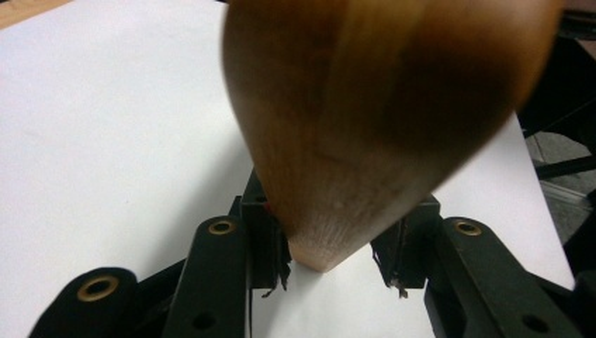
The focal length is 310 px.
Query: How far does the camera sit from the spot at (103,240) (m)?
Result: Somewhere near 0.167 m.
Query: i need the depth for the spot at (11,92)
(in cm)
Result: 23.3 cm or so.
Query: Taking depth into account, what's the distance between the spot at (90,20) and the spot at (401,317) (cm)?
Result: My estimate is 39.9 cm.
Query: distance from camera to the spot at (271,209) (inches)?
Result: 3.0 in from the camera.
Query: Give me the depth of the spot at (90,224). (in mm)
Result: About 172 mm from the camera.
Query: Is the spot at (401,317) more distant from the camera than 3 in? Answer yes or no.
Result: Yes
